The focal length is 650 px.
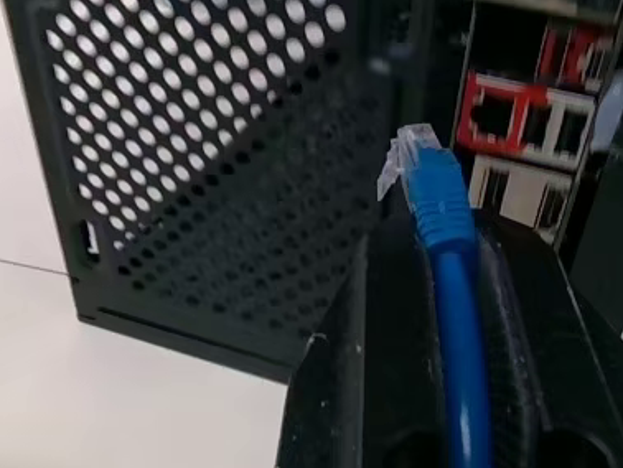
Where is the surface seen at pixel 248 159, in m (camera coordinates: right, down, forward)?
(-0.018, -0.022, 0.194)

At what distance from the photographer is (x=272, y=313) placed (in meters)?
0.226

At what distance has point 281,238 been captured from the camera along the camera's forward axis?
0.206 metres

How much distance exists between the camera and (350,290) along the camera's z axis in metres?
0.072

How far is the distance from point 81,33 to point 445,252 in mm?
145

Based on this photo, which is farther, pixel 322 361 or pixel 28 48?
pixel 28 48

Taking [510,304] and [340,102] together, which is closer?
[510,304]

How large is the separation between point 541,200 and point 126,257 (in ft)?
0.469

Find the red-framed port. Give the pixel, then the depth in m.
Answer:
(493, 121), 0.161 m

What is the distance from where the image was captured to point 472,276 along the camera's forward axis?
7.5 centimetres

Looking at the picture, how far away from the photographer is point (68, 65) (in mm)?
191

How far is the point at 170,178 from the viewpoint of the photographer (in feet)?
0.679

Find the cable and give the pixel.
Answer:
(457, 388)

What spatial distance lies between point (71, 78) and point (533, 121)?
0.433ft

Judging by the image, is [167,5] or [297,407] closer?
[297,407]

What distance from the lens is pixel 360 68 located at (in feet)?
0.527

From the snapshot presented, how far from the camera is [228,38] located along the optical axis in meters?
0.169

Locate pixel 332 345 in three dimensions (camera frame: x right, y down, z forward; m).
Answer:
(0.002, 0.011, 0.067)

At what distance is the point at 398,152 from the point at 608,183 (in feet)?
0.243
